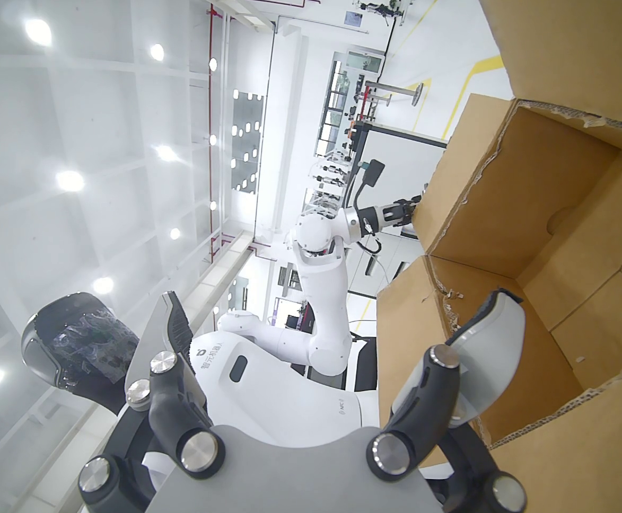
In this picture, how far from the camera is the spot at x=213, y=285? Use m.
5.35
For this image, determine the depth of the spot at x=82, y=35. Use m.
2.57
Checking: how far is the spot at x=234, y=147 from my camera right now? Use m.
5.64
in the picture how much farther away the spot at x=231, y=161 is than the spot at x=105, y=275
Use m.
2.16
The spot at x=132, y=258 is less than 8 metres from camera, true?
yes
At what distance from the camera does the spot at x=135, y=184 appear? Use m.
3.73
